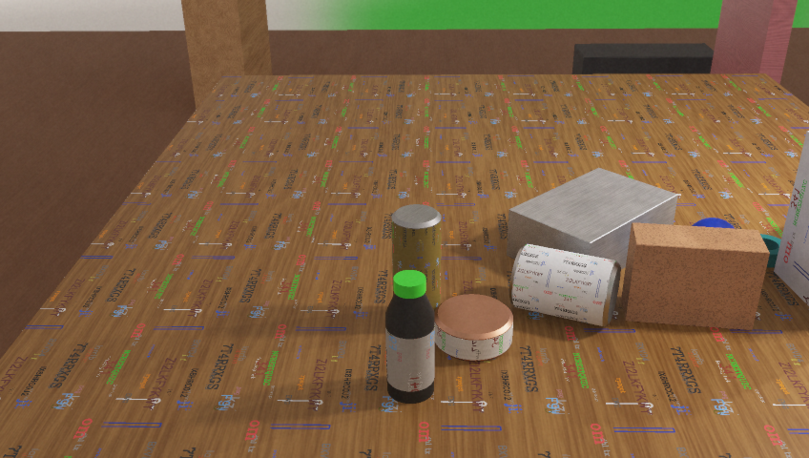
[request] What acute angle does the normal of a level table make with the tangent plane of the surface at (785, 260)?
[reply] 0°.
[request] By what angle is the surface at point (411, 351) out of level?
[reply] 90°.
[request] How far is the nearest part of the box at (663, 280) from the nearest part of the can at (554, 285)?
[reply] 0.3 in.
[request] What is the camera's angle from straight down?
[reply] 62°.
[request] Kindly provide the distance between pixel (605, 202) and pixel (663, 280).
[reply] 6.9 in.
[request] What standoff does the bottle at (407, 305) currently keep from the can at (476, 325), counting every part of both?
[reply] 1.6 in.
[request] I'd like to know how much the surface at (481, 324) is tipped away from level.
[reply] 0°.
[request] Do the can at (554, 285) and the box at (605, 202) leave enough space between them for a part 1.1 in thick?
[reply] No.
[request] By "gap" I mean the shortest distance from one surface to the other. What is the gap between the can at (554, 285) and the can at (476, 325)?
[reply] 0.7 in.
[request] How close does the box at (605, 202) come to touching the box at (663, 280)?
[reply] 1.4 in.
